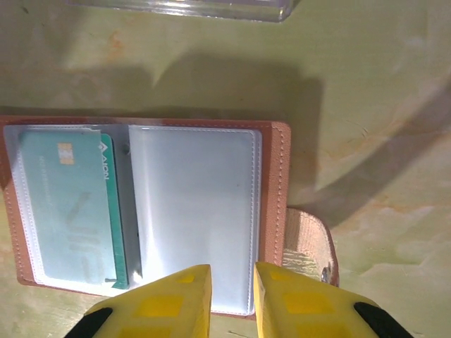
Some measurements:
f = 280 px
**Question:** Going by the picture, should the woven-looking closing strap seen at (x=310, y=246) be shifted right or left to make it more off-centre?
A. left
B. right
**Answer:** B.

**Question:** If the camera rolled a full turn around its lens axis, which side of the image would the woven-looking closing strap seen at (x=310, y=246) be on, left or right?
A. left
B. right
**Answer:** B.

